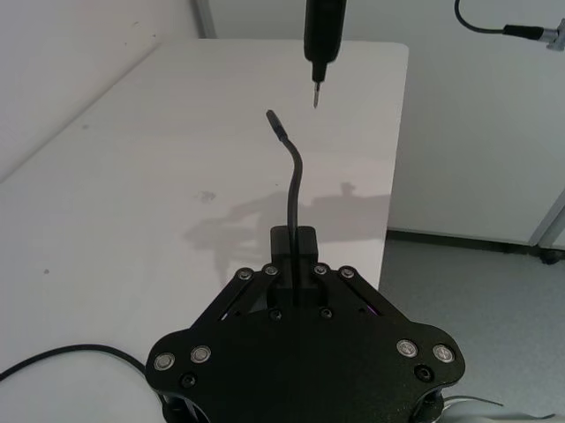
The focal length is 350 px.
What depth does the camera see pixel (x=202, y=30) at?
38.1 inches
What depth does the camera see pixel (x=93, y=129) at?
21.6 inches
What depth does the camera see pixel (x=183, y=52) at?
30.9 inches
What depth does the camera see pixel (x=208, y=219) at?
15.8 inches
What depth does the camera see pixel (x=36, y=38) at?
20.4 inches
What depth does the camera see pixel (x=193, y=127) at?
22.2 inches
